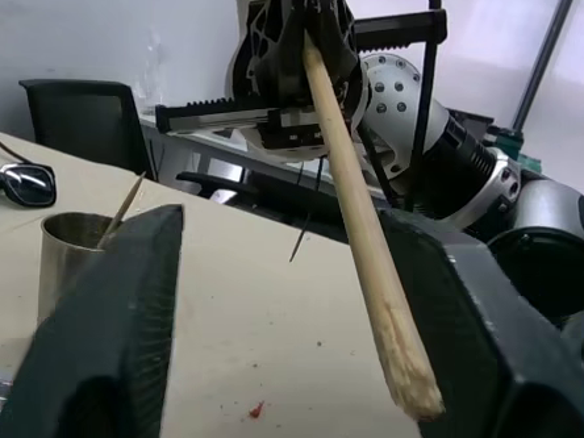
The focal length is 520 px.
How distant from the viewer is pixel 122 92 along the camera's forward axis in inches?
45.59

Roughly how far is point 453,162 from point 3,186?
1.547 feet

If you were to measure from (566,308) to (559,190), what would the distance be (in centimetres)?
7.4

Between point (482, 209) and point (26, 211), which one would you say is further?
point (26, 211)

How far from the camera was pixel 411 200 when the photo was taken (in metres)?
0.334

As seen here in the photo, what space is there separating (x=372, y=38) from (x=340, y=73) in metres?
0.050

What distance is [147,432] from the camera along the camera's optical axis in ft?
0.230

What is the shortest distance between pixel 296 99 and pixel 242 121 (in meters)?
0.026

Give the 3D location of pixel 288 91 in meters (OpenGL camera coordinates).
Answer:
(-0.001, 0.048, -0.193)

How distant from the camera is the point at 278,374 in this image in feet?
1.310

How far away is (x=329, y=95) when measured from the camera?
0.146 meters

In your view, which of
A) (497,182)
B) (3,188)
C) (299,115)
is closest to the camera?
(299,115)

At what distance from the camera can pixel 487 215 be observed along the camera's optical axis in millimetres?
333

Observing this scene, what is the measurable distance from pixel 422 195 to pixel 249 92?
0.159 m

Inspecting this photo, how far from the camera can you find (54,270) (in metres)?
0.317

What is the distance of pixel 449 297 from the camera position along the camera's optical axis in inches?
2.91

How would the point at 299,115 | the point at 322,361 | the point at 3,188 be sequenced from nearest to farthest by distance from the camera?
the point at 299,115 → the point at 322,361 → the point at 3,188

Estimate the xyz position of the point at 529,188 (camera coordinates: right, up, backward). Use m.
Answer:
(0.151, 0.020, -0.345)

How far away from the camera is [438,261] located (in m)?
0.078

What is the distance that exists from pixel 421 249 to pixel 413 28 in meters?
0.173

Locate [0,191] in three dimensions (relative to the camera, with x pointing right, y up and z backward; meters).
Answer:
(-0.330, 0.031, -0.560)

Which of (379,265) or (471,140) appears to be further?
(471,140)

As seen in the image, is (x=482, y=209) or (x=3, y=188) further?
(x=3, y=188)
